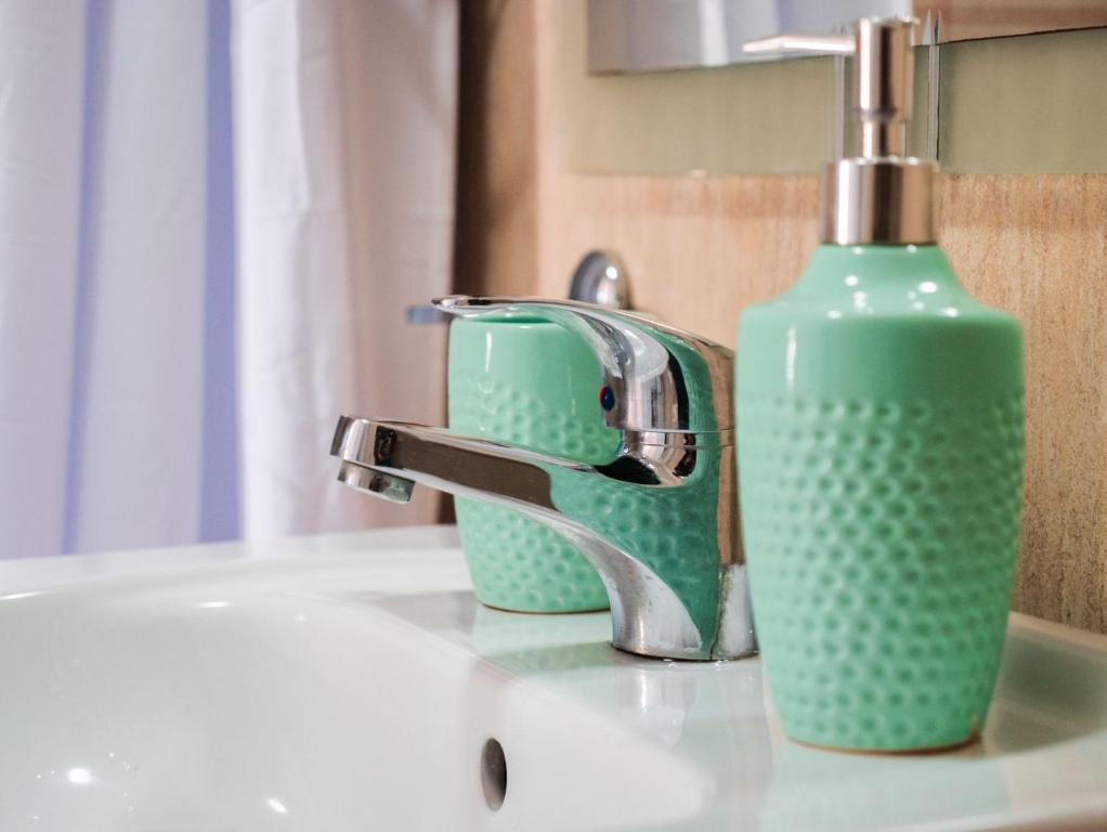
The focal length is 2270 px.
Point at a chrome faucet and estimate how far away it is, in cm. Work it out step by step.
Position in the image: (616, 498)
Opposite edges: (344, 416), (743, 558)
Size in the image = sqrt((743 - 344)**2 + (558 - 416)**2) = 424 px
Real size ~ 12.4 cm
Depth = focal length * real size / size in the image = 2270 * 12.4 / 424 = 66.4 cm
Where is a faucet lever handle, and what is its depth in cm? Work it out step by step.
Position in the image: (634, 363)
Opposite edges: (437, 299), (733, 407)
Size in the image = sqrt((733 - 437)**2 + (407 - 299)**2) = 315 px
Real size ~ 9.2 cm
Depth = focal length * real size / size in the image = 2270 * 9.2 / 315 = 66.3 cm
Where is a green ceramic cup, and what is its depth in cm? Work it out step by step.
Position in the image: (536, 418)
Opposite edges: (516, 315), (536, 610)
Size in the image = sqrt((536 - 516)**2 + (610 - 315)**2) = 296 px
Real size ~ 9.4 cm
Depth = focal length * real size / size in the image = 2270 * 9.4 / 296 = 72.1 cm
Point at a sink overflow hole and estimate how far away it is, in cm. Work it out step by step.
Position in the image: (494, 774)
Opposite edges: (493, 737), (495, 810)
Size in the image = sqrt((495 - 493)**2 + (810 - 737)**2) = 73 px
Real size ~ 2.2 cm
Depth = focal length * real size / size in the image = 2270 * 2.2 / 73 = 68.4 cm
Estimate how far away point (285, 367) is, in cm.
96.3
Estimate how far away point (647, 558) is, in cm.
67.2
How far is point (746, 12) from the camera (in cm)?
76.7
